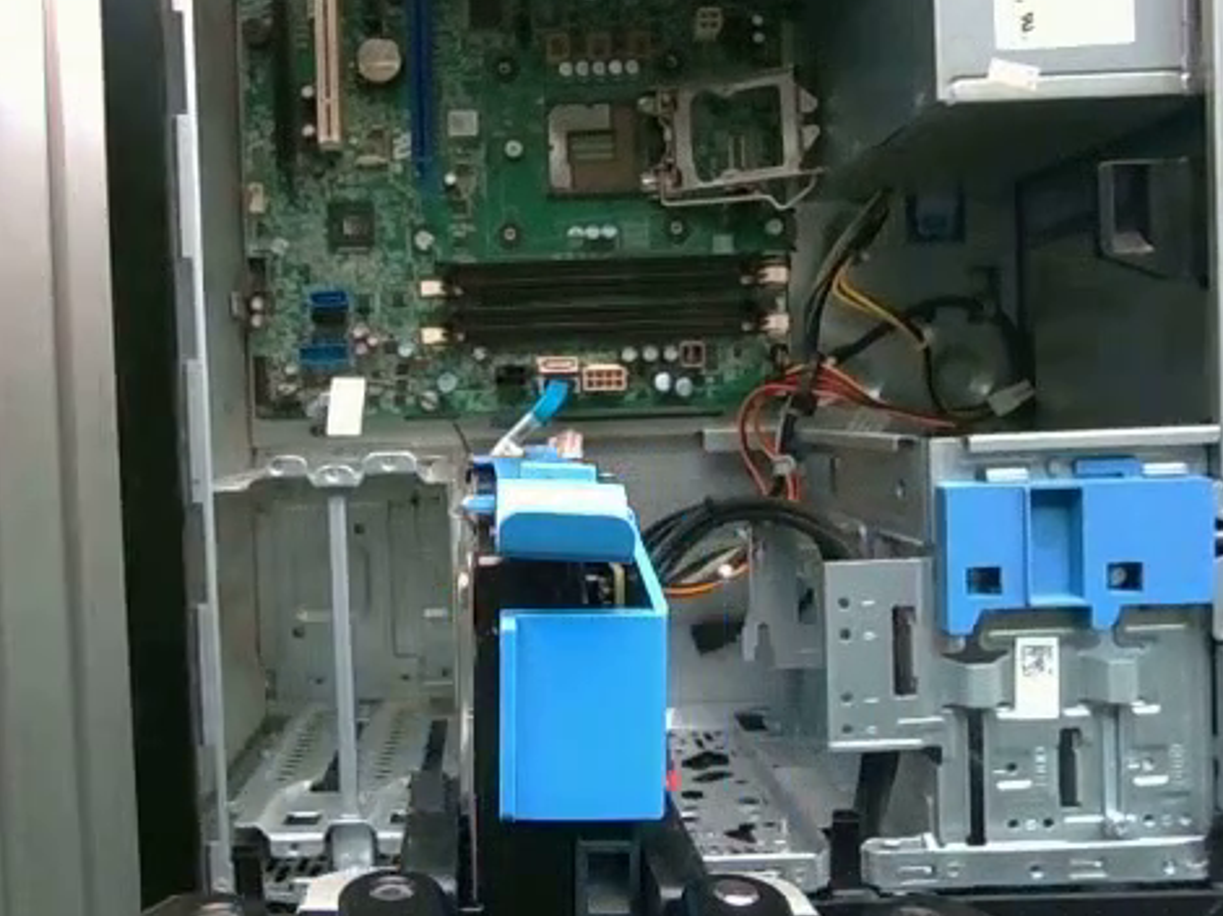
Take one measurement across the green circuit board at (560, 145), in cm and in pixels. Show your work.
Physical span: about 24.2 cm
Endpoints: (245, 145), (800, 145)
Span in pixels = 800 - 245 = 555 px
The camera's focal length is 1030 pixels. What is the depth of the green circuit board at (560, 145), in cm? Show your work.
Depth = focal length * physical span / span in pixels = 1030 * 24.2 / 555 = 44.9 cm
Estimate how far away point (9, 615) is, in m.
0.49
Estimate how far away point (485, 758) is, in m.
0.13
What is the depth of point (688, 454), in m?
0.47
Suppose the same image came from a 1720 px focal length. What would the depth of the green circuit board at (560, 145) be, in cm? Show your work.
Depth = focal length * physical span / span in pixels = 1720 * 24.2 / 555 = 75.0 cm
